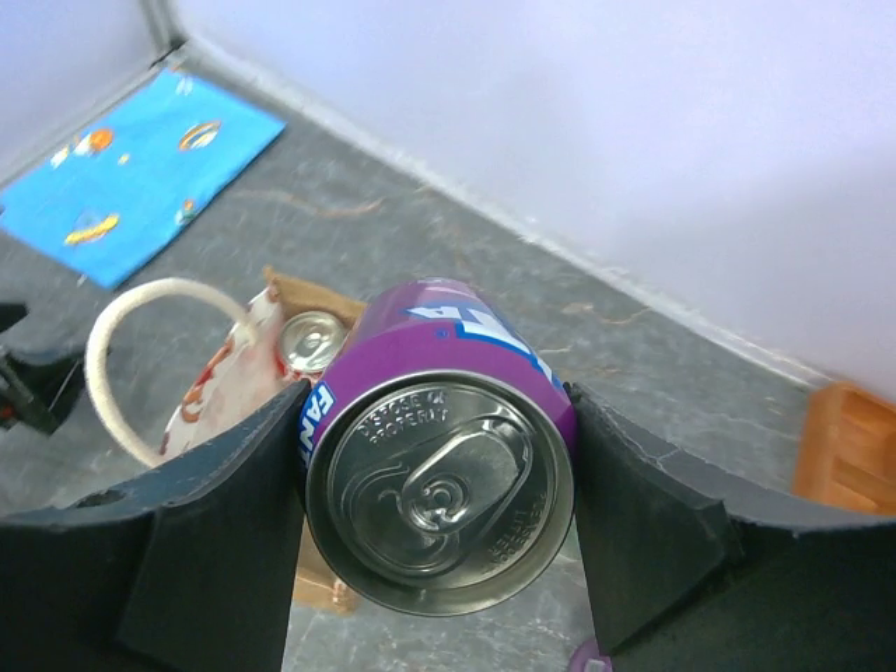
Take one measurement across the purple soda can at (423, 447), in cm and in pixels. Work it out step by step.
Real size ≈ 5.7 cm
Endpoints: (300, 447), (571, 447)
Size in the image = 571 - 300 = 271 px
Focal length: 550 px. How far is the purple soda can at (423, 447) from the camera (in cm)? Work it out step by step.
Distance = focal length × real size / size in the image = 550 × 5.7 / 271 = 11.6 cm
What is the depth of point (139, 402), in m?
0.510
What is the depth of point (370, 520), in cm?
11.1
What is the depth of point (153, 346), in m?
0.537
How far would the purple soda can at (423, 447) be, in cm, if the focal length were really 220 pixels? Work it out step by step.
Distance = focal length × real size / size in the image = 220 × 5.7 / 271 = 4.6 cm
